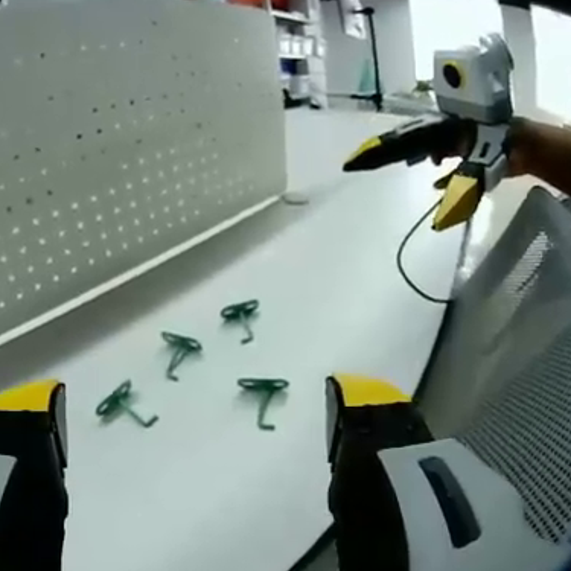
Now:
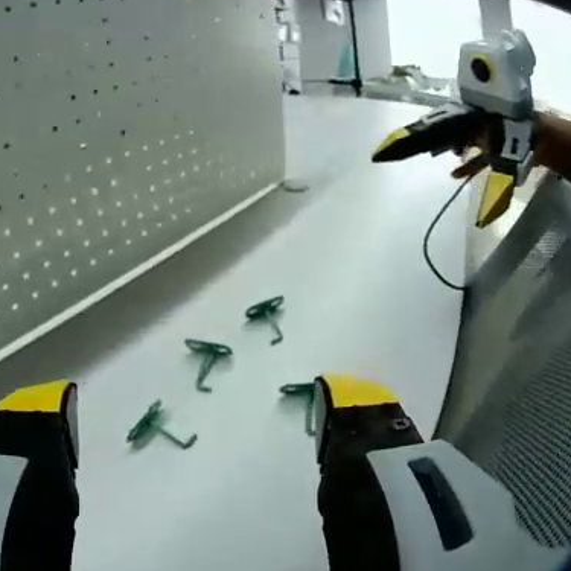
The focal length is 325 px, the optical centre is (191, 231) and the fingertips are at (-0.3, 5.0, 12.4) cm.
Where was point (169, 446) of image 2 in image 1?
[133, 424]
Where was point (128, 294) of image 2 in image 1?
[122, 292]
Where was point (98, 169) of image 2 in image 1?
[98, 179]
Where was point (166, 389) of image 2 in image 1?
[137, 375]
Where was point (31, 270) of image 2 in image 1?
[35, 265]
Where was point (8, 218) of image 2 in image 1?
[17, 218]
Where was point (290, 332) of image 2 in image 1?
[261, 333]
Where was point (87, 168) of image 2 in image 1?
[88, 178]
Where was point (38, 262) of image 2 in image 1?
[42, 258]
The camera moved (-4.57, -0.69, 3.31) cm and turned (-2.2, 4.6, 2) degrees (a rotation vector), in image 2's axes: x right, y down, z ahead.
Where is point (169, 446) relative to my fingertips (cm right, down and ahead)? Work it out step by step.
In image 1: (133, 424)
Lens distortion: too large to triangulate
Depth ≈ 20.7 cm
Right of the camera ≈ -1.6 cm
Down from the camera ≈ 16.4 cm
Offset = (right, down, depth) − fingertips = (-1.6, 16.4, 20.7) − (-0.3, 5.0, 12.4) = (-1.3, 11.4, 8.3) cm
Between the fingers? no
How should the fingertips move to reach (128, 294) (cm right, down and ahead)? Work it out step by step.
In image 1: (122, 292)
Lens distortion: small
With the camera's turn undone = (122, 292) rotated by (2.2, -4.6, -2) degrees = (97, 283)
Disparity in x = 97 − 128 = -31 px
Pixels from centre = 97 − 191 = -94 px
Depth = (focal length × move right − pixels from centre × move ahead) / disparity = (325 × (-4.57) − (-94) × 3.31) / (-31) = (-1485.25 − (-311.14)) / (-31) = -1174.11 / (-31) = 37.9 cm
Right of the camera ≈ -7.6 cm
Down from the camera ≈ 7.6 cm
Offset = (right, down, depth) − fingertips = (-7.6, 7.6, 37.9) − (-0.3, 5.0, 12.4) = (-7.3, 2.6, 25.5) cm
Between the fingers? no
